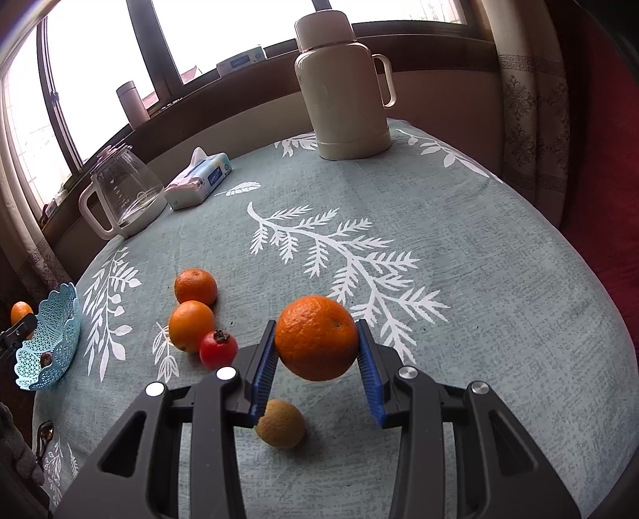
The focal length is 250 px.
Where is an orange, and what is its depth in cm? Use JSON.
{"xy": [316, 332], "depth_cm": 9.5}
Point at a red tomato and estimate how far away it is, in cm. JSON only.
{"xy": [218, 346], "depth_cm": 14.3}
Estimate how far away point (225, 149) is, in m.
0.571
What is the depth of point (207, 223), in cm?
31.2
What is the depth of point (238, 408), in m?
0.063
